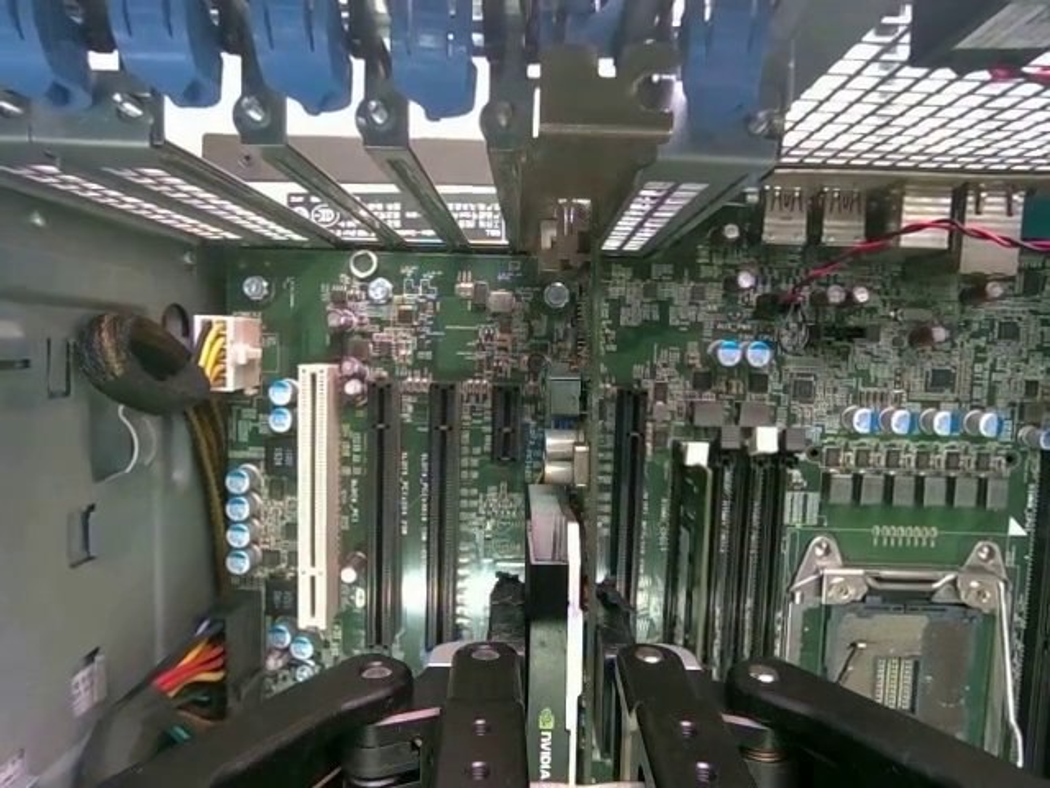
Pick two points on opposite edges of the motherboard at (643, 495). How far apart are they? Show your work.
Actual span ≈ 27.0 cm
Edges: (232, 498), (1037, 493)
Span in the image = √((1037 - 232)² + (498 - 493)²) = 805 px
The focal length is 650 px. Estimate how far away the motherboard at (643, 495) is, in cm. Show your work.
Distance = focal length × actual span / span in the image = 650 × 27.0 / 805 = 21.8 cm
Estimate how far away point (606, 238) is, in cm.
17.6
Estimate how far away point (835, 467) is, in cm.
21.6
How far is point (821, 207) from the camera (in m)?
0.195
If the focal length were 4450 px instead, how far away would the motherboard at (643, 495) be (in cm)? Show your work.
Distance = focal length × actual span / span in the image = 4450 × 27.0 / 805 = 149.3 cm
